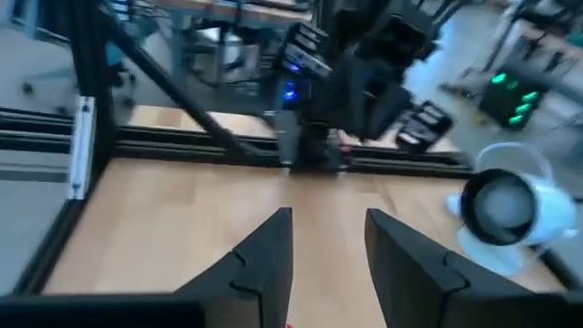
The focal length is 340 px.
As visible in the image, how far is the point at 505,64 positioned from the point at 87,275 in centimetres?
377.1

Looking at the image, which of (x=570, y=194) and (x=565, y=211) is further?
(x=570, y=194)

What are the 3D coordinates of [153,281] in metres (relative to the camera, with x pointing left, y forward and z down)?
(0.164, 0.404, 0.140)

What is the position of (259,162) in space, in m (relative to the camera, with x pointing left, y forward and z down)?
(0.058, 0.620, -0.003)

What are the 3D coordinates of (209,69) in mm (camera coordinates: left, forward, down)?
(647, 2699, -754)

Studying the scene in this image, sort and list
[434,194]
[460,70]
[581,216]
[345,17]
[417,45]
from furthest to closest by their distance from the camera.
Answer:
[460,70] → [581,216] → [434,194] → [345,17] → [417,45]

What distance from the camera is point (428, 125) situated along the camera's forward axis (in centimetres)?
34.5

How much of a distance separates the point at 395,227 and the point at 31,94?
2659mm

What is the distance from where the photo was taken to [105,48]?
47.2 centimetres

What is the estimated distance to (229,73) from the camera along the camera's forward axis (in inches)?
103.80

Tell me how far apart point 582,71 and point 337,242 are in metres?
3.776

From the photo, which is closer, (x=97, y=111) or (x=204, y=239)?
(x=204, y=239)

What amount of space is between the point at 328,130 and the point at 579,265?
6.753 feet

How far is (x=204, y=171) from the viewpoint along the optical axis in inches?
23.04

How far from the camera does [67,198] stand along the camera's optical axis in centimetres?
47.9

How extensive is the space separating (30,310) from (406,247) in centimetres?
6.8

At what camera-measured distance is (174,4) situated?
1559 millimetres

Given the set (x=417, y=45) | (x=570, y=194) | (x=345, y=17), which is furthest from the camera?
(x=570, y=194)

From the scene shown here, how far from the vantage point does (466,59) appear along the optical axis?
4462 millimetres

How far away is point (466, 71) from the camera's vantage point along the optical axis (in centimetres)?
418.1

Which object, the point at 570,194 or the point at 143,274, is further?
the point at 570,194

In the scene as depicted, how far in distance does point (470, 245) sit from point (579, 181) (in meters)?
2.874

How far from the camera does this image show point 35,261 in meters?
0.397
